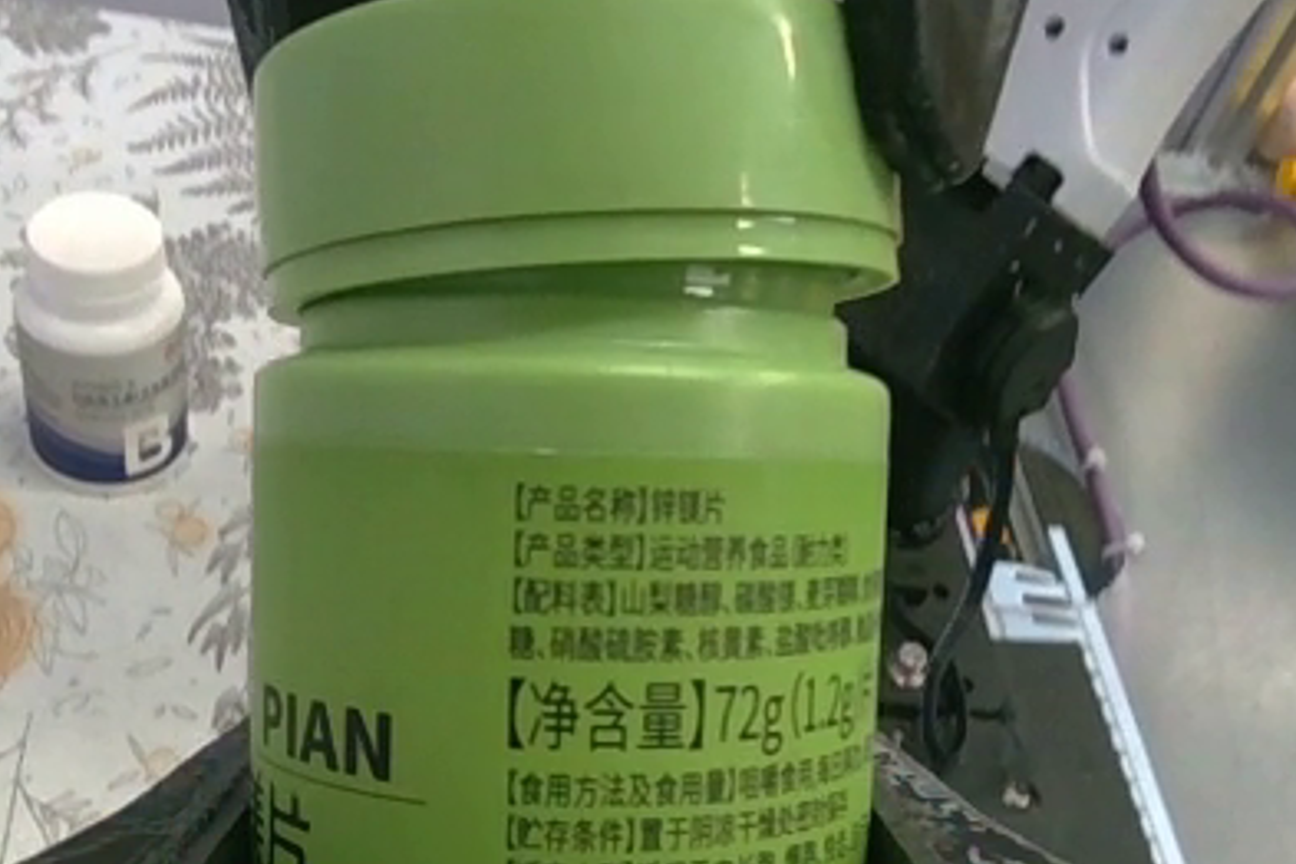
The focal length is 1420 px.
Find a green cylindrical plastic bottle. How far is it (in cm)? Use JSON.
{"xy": [575, 183], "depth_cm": 8.8}
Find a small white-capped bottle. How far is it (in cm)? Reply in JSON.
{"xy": [100, 295], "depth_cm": 40.9}
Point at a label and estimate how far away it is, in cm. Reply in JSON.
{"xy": [565, 634], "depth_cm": 9.2}
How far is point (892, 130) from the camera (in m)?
0.098
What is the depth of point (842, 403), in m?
0.097
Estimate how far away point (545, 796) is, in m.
0.093
